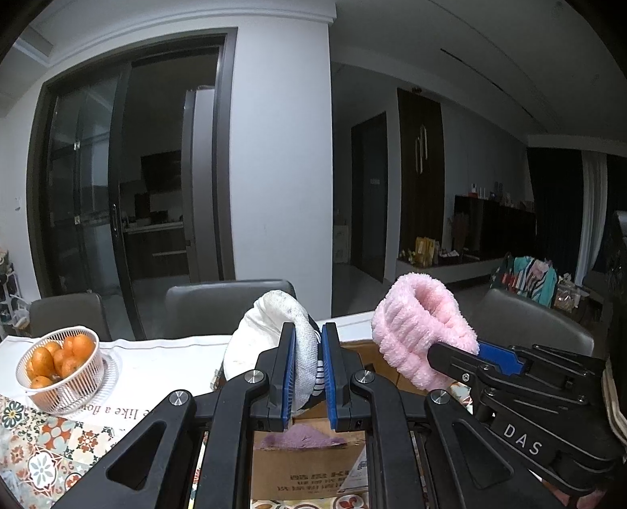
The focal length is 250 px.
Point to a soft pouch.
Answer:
(271, 343)

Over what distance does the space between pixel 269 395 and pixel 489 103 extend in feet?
13.484

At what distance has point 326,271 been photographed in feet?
5.036

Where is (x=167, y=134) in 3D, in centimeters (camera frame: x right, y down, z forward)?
(-199.4, -168.1, 267.8)

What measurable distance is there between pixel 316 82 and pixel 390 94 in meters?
1.578

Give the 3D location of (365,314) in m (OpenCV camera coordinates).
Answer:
(0.148, 0.168, 0.670)

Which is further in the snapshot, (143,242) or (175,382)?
(143,242)

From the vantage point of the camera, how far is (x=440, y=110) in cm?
235.7

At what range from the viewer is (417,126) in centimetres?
230.9

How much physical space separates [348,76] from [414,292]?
2705mm

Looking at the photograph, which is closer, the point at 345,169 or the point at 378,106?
the point at 378,106

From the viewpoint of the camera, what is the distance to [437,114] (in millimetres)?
2358

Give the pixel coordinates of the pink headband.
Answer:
(420,327)

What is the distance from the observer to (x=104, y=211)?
7.422 ft

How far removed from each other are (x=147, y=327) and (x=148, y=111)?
269.8 cm

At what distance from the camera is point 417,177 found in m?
2.436

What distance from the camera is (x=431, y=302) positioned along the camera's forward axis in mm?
167

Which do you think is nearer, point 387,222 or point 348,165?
point 387,222

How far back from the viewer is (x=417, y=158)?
91.85 inches
